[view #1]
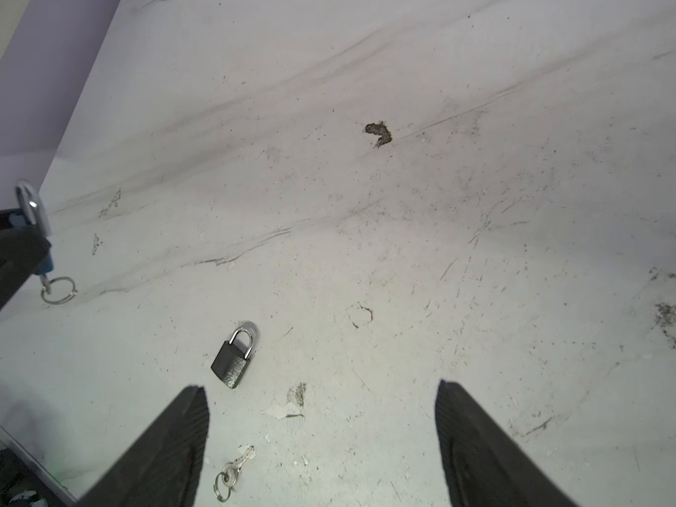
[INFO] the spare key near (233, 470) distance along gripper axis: 0.110 m
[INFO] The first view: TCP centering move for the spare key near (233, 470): 0.074 m to the left, 0.246 m down
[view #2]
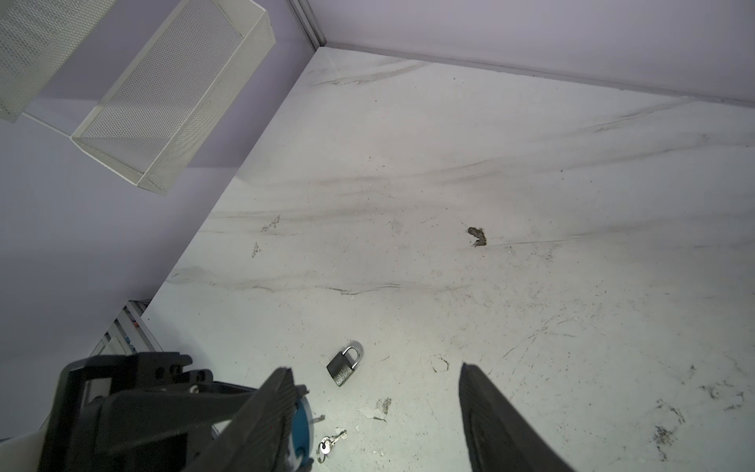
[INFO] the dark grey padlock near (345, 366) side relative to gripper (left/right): left
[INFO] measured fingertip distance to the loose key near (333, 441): 0.336 m
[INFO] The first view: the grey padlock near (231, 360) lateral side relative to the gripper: left
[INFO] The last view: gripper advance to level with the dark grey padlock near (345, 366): 0.185 m
